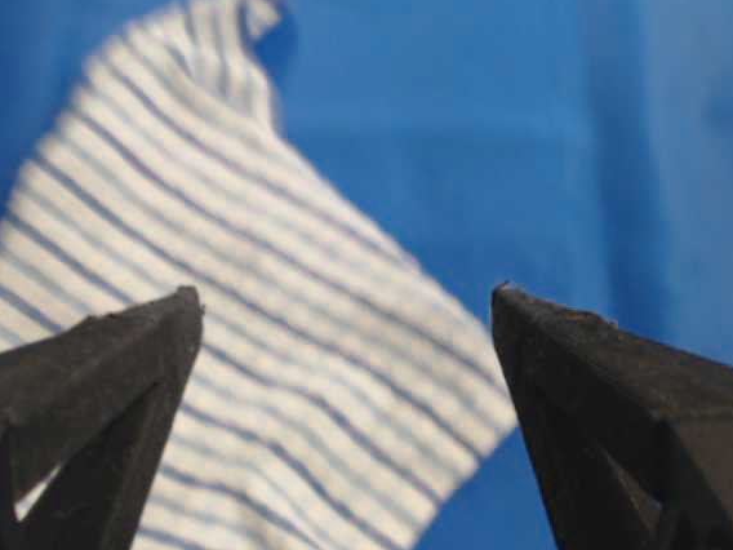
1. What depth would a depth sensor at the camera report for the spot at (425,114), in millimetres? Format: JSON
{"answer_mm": 431}
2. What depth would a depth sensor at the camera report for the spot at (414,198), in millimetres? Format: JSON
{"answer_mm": 417}
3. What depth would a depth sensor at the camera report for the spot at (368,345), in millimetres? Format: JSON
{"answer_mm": 391}
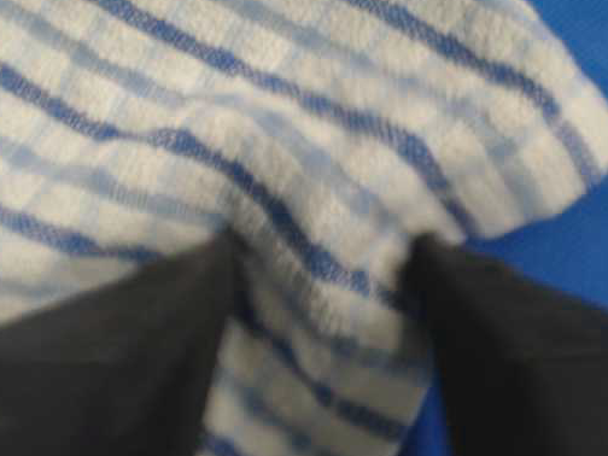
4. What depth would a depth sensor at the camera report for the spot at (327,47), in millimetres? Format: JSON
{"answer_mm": 158}
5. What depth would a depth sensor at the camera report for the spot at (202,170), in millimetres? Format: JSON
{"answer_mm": 157}
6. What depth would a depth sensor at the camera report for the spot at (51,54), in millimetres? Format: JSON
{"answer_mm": 172}
